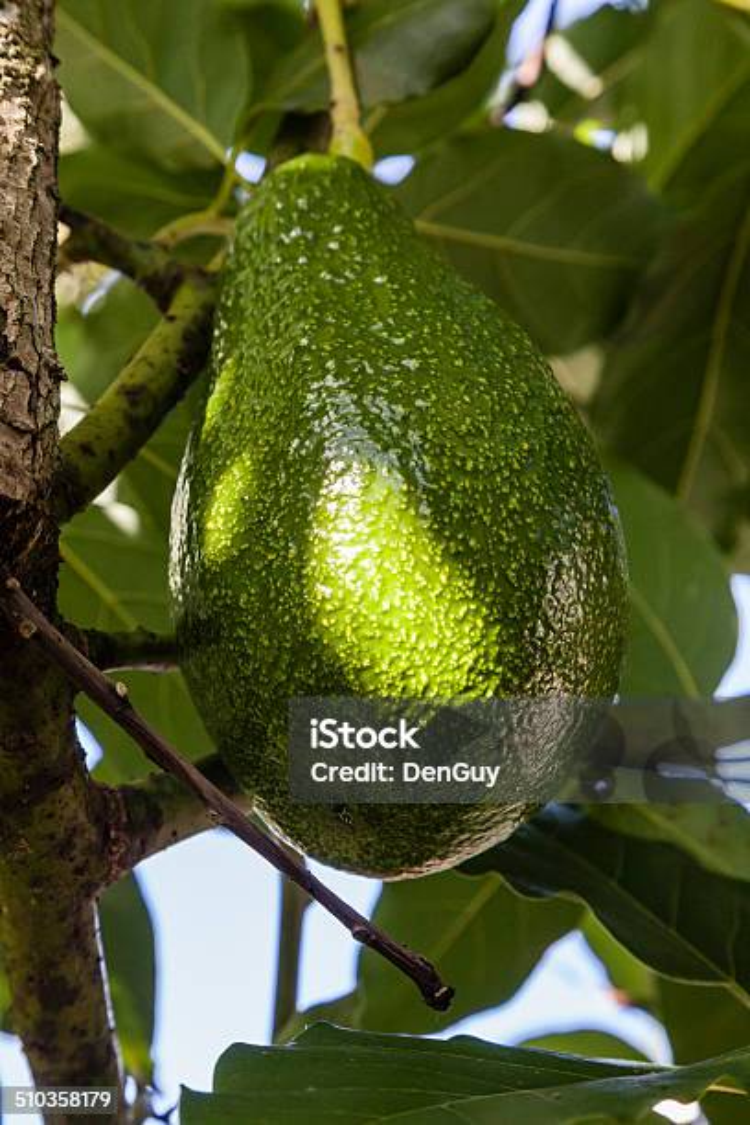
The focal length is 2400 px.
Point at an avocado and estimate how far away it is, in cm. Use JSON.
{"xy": [381, 513], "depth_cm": 37.9}
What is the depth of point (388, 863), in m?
0.395
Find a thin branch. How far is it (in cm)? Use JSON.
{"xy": [136, 399], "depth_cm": 42.0}
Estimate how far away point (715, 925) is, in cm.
48.2
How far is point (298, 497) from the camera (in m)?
0.383
